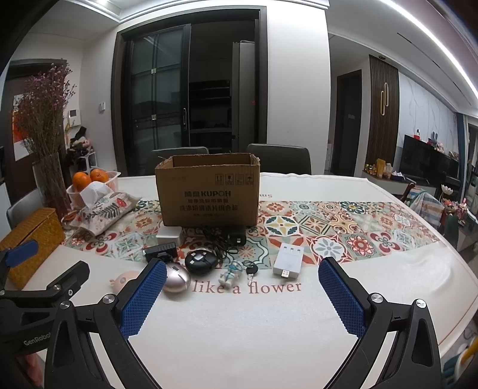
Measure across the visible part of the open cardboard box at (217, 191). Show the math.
True span ≈ 22.9 cm
Edges: (157, 193), (259, 190)
Apparent span = √((259 - 157)² + (193 - 190)²) = 102 px
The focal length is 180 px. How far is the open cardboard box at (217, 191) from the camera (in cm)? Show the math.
Depth = focal length × true span / apparent span = 180 × 22.9 / 102 = 40.4 cm
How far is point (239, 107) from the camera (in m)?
1.612
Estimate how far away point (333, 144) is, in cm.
334.4
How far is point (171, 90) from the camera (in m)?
1.409
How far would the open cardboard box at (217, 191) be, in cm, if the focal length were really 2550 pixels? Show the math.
Depth = focal length × true span / apparent span = 2550 × 22.9 / 102 = 572.5 cm
